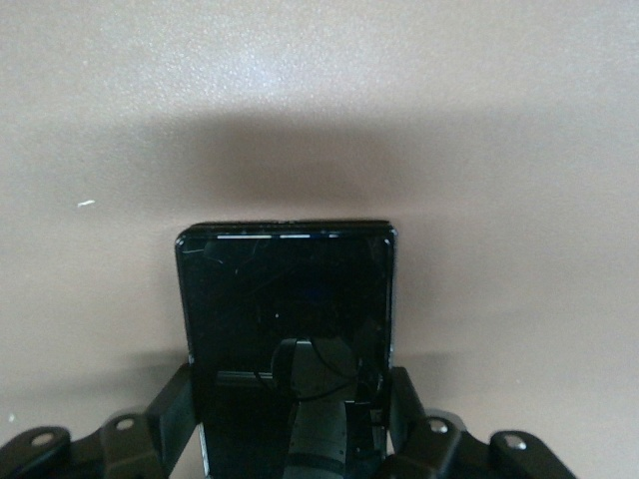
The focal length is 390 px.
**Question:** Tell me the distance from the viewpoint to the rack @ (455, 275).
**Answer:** Not in view

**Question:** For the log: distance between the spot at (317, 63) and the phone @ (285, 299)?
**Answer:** Roughly 0.075m

